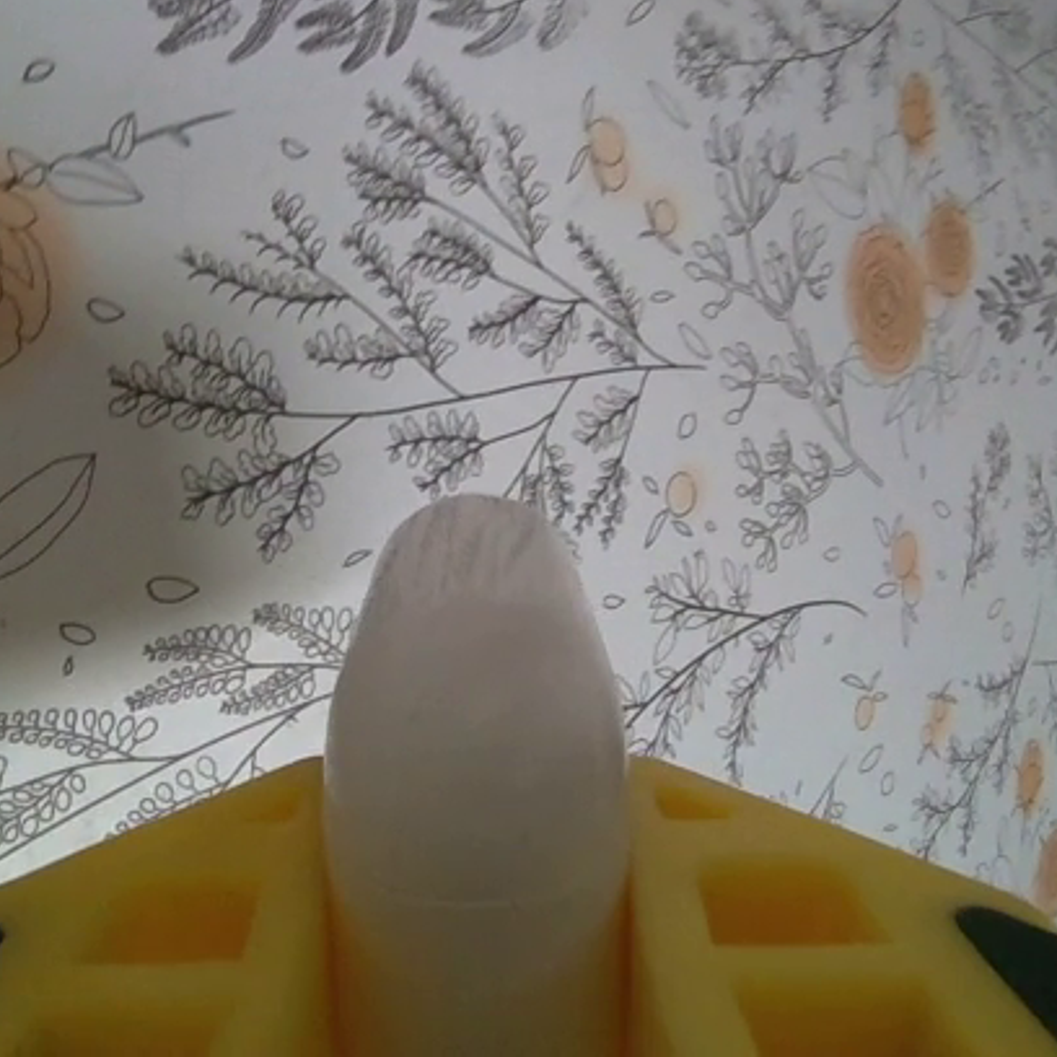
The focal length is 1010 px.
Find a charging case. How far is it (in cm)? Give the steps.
Location: (475, 721)
Endpoints: (325, 775), (628, 775)
Size in pixels = 628 − 325 = 303 px
True size ≈ 2.0 cm
Depth = focal length × true size / size in pixels = 1010 × 2.0 / 303 = 6.7 cm
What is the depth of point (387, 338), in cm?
15.6
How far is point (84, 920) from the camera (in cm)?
6.2
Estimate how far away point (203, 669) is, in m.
0.14
